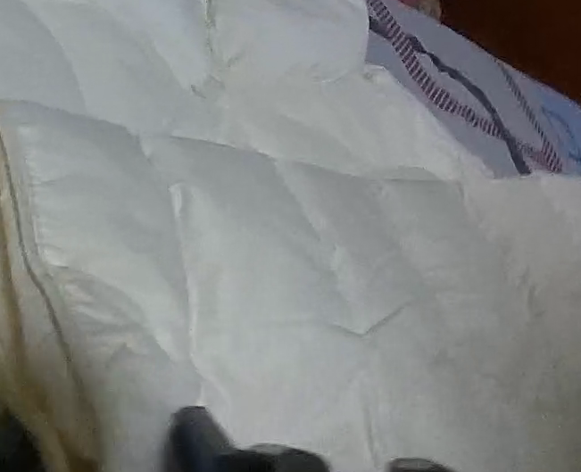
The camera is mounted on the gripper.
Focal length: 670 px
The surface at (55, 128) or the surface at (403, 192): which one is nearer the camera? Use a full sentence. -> Of the surface at (55, 128) and the surface at (403, 192), the camera is closer to the surface at (55, 128).
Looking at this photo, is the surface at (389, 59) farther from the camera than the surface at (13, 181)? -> Yes
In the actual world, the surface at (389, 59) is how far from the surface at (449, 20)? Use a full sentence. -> A straight line from the surface at (389, 59) to the surface at (449, 20) would be 120 cm long.
